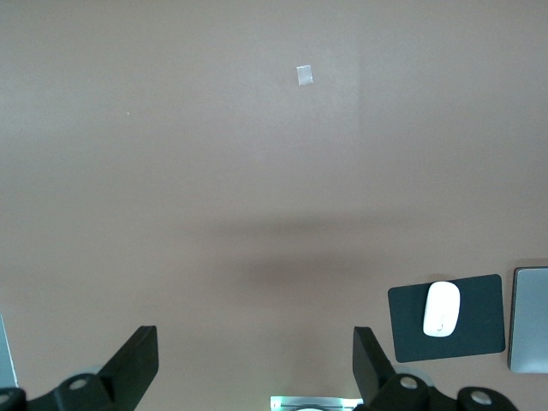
Point (433,122) lies at roughly 56 centimeters from the camera.
Between point (459,367) and point (106,365), the one closer to the camera is point (106,365).
Straight-line distance, point (125,271) to point (106,365): 61 centimeters.
Point (492,287) lies at roughly 61 centimeters from the camera.
distance from point (492,287) to point (103,308) is roughly 78 centimeters
The camera's distance to point (103,308) comes out to 69 centimeters.
From where the picture was taken, point (104,295) is about 69 centimeters away.
